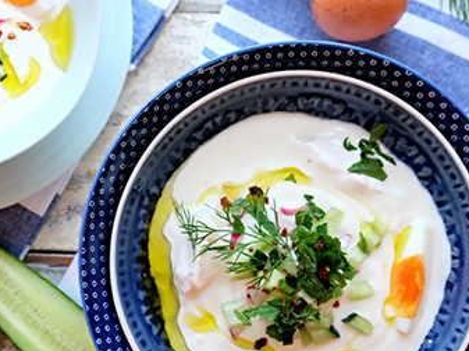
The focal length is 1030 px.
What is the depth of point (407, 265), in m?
0.54
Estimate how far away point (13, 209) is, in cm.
59.3
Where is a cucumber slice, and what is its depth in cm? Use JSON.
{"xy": [31, 314], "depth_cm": 58.7}
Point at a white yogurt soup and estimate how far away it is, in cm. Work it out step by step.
Position in the image: (274, 280)
Opposite edges: (157, 205), (436, 314)
Size in the image = √((436 − 157)² + (314 − 205)²) = 300 px
True size ≈ 15.8 cm
Distance = focal length × true size ÷ size in the image = 1030 × 15.8 ÷ 300 = 54.2 cm
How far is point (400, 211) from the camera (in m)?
0.54
